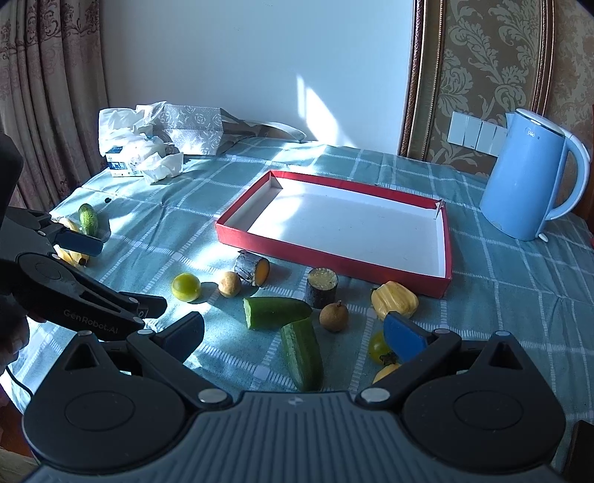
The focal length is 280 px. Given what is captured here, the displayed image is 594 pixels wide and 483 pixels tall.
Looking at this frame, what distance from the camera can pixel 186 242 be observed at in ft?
1.27

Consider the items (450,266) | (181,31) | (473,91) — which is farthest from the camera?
(181,31)

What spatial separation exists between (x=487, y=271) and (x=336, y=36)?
0.70 meters

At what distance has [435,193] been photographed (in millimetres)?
511

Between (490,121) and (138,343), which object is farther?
(490,121)

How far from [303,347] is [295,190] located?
321 millimetres

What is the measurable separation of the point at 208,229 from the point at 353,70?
0.62 metres

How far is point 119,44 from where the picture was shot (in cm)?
76.0

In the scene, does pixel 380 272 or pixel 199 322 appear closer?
pixel 199 322

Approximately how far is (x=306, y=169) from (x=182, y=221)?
277 millimetres

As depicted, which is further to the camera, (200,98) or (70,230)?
(200,98)

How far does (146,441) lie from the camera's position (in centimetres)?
3.7

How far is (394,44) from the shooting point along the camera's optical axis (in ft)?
1.86

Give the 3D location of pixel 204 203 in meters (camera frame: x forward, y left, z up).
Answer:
(0.467, 0.158, 0.077)

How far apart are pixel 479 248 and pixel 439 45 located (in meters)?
0.51

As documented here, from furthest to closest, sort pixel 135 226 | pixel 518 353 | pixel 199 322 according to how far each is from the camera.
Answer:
pixel 135 226 → pixel 199 322 → pixel 518 353

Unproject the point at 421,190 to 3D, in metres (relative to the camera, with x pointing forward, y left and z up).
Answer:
(0.516, -0.259, 0.117)

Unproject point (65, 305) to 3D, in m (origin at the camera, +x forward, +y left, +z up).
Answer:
(0.103, 0.116, -0.029)

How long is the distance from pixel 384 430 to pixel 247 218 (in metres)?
0.41

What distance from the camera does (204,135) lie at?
0.61 m

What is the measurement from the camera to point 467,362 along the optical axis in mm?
75

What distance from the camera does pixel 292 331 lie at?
252 mm

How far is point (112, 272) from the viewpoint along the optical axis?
1.119 ft
